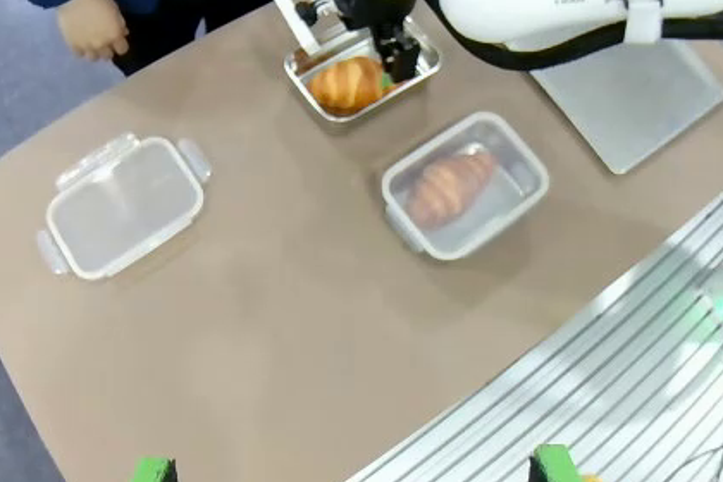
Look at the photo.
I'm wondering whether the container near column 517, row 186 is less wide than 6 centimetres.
No.
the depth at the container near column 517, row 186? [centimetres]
78.1
